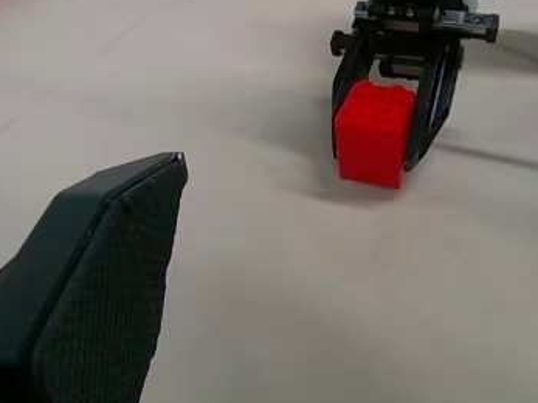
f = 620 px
1. How much jaw opening does the red cube near (372,120) require? No need to be exact. Write numbers in words.
Thirty-three millimetres
2. how long is the red cube near (372,120) actually, not in the image
No need to be exact. Write numbers in words.
Forty-six millimetres
